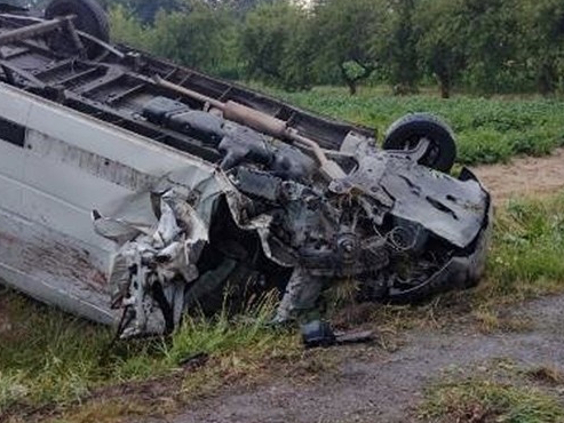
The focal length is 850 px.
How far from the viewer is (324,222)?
5103 millimetres

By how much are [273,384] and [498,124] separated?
47.1ft

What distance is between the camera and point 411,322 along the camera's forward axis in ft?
16.3

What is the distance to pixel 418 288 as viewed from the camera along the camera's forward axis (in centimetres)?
527

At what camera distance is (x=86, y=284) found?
5.59 metres

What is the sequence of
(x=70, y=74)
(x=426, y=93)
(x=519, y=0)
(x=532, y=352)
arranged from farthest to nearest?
(x=426, y=93)
(x=519, y=0)
(x=70, y=74)
(x=532, y=352)

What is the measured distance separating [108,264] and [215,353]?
1259 mm

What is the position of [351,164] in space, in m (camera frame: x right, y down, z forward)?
(0.49, -0.33, 5.95)

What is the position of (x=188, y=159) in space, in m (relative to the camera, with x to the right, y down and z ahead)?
(-0.56, -0.31, 5.04)

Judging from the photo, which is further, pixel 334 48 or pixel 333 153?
pixel 334 48

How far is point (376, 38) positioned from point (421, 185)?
30.5 metres

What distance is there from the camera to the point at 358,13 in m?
38.5

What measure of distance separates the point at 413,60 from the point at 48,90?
30.2m

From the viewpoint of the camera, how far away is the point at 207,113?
5951mm

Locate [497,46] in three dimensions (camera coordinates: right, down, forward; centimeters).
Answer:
(731, -561, 2914)

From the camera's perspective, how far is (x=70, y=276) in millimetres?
5653

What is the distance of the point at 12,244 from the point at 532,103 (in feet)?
60.6

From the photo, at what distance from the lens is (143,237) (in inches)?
195

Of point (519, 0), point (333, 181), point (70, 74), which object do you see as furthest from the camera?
point (519, 0)

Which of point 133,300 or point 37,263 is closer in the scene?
point 133,300

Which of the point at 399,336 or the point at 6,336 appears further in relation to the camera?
the point at 6,336

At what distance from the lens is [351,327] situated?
16.4 feet

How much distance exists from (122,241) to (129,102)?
1.62 metres
